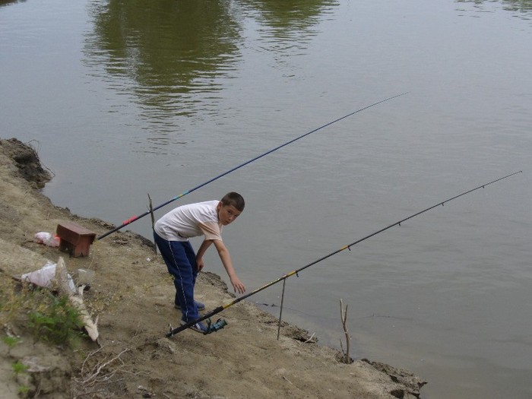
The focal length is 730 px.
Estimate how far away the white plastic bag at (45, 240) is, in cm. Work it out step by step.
Endpoints: (34, 234), (59, 243)
Real span ≈ 23.1 cm
Span in pixels = √((59 − 34)² + (243 − 234)²) = 27 px
Distance from the camera = focal length × real span / span in pixels = 730 × 23.1 / 27 = 624.6 cm
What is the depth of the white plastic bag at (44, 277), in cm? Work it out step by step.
Endpoints: (20, 276), (75, 285)
Real span ≈ 35.4 cm
Span in pixels = √((75 − 20)² + (285 − 276)²) = 56 px
Distance from the camera = focal length × real span / span in pixels = 730 × 35.4 / 56 = 461.5 cm
